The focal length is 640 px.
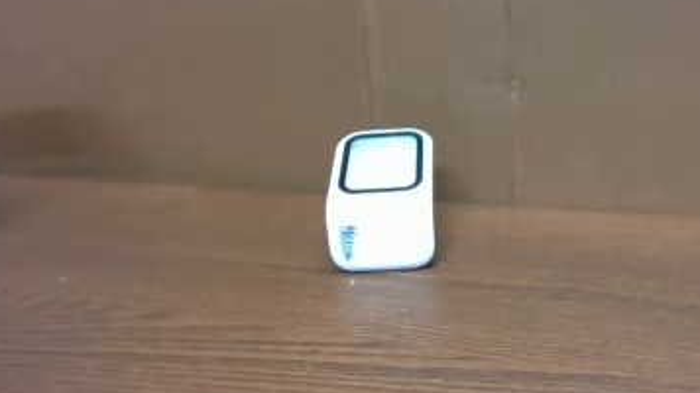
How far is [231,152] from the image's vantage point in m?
0.785

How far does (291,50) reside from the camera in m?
0.693

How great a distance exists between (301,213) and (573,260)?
11.53 inches

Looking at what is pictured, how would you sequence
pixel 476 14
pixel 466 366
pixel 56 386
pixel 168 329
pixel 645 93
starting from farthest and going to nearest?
pixel 476 14
pixel 645 93
pixel 168 329
pixel 56 386
pixel 466 366

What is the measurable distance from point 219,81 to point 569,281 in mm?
460

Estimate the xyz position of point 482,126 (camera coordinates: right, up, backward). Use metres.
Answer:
(0.132, 0.069, -0.625)

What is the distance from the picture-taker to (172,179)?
2.775 feet

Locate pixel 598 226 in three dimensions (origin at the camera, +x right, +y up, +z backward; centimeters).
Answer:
(22.9, -2.8, -56.1)

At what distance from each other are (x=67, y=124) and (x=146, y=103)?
144mm

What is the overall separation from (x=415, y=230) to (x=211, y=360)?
0.185m

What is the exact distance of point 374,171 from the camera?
0.555m

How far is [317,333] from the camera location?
1.532 ft

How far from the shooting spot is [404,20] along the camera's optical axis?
62.2 cm

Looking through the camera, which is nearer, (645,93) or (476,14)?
(645,93)

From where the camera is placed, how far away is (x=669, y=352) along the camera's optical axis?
381mm

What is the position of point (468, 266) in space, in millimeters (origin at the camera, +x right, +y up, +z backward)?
(101, -59, -527)

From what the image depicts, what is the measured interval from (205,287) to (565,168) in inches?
13.74

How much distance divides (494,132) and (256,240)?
0.254m

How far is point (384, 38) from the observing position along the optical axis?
63.9cm

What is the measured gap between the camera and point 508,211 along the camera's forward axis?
2.039ft

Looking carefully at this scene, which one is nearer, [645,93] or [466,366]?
[466,366]

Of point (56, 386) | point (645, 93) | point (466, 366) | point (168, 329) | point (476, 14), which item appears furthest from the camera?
point (476, 14)

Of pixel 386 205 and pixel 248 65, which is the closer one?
pixel 386 205
